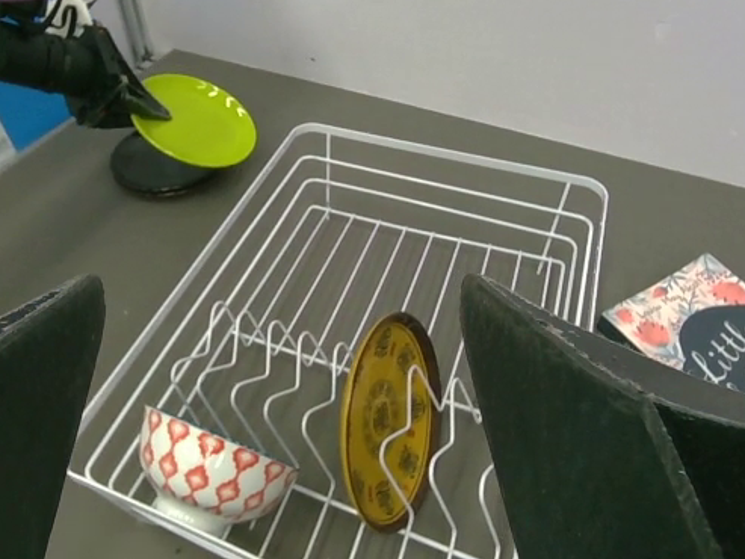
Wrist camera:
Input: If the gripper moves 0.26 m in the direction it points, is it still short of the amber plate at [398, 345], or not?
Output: Nope
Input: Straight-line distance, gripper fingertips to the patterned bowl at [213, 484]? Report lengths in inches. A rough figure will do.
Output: Roughly 10 in
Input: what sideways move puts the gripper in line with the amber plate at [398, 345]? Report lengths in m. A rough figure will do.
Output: 0.08 m to the right
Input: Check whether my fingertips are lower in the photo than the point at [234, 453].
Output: Nope
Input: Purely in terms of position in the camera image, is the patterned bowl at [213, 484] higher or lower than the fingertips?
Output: Lower
